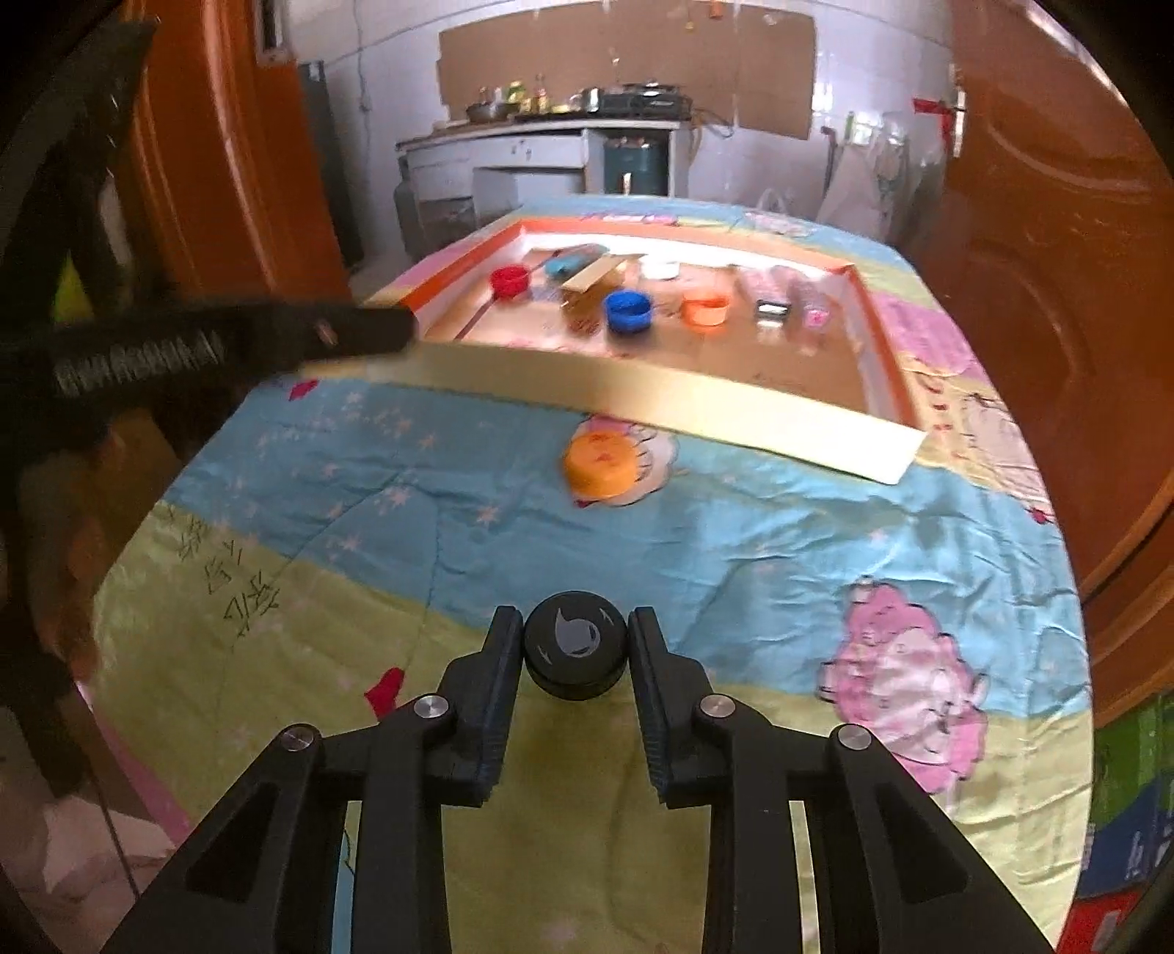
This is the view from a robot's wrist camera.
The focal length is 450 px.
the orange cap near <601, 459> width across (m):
0.030
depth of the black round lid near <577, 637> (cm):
11.6
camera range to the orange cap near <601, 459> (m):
0.181
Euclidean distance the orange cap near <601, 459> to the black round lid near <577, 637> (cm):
8.5
